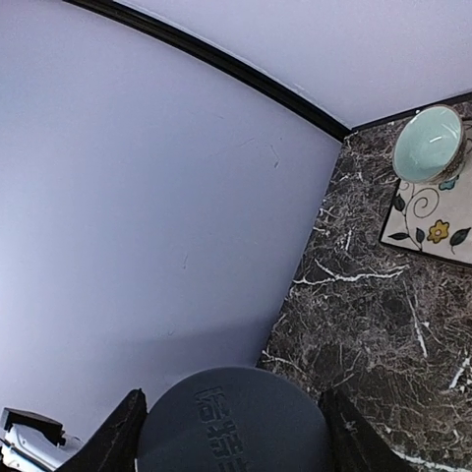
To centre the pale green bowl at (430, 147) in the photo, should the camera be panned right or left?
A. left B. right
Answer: B
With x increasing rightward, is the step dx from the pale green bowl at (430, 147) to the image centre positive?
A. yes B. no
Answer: B
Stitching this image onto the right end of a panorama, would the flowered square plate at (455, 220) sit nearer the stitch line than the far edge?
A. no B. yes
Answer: A
